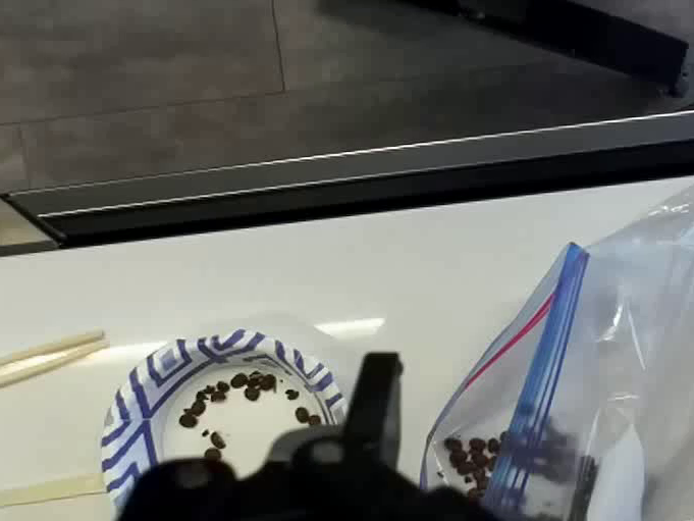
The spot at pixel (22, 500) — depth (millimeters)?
492

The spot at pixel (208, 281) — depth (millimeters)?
468

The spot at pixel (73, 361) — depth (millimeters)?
483

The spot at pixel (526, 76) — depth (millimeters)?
1286

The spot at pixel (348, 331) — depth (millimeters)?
459

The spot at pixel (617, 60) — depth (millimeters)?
1211

